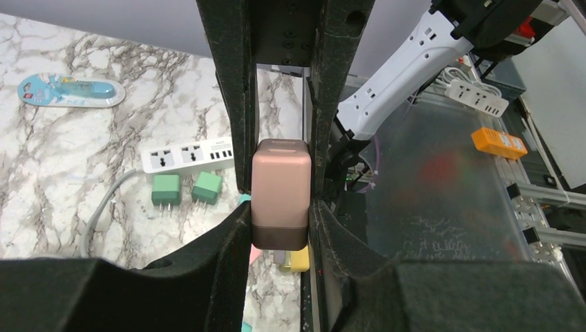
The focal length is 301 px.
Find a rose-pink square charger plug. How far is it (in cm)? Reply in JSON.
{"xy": [279, 187], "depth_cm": 13.1}
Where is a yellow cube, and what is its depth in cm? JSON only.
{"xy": [299, 259], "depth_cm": 47.3}
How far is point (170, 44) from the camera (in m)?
0.698
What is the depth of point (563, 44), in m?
2.007
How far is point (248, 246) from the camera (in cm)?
13.5
